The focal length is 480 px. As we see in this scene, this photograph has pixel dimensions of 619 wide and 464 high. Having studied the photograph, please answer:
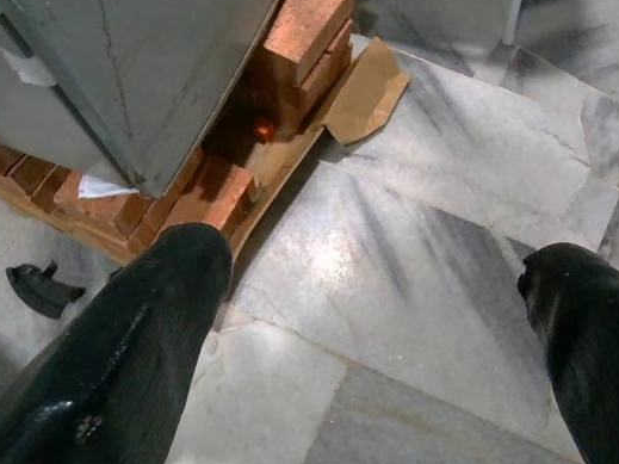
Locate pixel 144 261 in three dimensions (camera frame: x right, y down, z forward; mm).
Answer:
(-27, 5, 79)

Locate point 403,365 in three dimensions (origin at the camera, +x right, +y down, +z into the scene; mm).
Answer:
(149, 212, 753)

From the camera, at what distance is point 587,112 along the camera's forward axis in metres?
0.926

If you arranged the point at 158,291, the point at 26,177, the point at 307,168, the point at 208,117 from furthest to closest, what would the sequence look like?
the point at 307,168 → the point at 26,177 → the point at 208,117 → the point at 158,291

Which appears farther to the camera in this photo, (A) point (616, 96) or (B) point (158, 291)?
(A) point (616, 96)

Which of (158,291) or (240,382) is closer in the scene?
(158,291)

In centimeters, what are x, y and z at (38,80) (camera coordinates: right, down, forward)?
(-23.4, -13.1, 42.3)

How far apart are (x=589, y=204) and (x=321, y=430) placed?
0.621 meters

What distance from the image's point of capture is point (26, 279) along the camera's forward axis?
0.787 meters

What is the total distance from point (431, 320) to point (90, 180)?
54.9 cm

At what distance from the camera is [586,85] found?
3.113 ft

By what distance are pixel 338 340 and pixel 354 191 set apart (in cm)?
26.8

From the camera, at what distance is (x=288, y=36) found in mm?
754

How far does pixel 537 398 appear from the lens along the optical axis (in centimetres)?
73.1

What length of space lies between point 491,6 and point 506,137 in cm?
33.1

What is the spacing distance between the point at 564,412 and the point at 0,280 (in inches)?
35.65

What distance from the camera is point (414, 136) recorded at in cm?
90.6

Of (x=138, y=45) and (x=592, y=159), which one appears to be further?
(x=592, y=159)

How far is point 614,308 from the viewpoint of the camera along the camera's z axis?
0.070 m

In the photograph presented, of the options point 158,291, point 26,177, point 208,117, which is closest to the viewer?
point 158,291

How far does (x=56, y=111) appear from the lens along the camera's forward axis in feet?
1.560

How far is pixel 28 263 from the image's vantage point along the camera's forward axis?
0.812 metres

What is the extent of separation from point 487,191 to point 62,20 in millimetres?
716
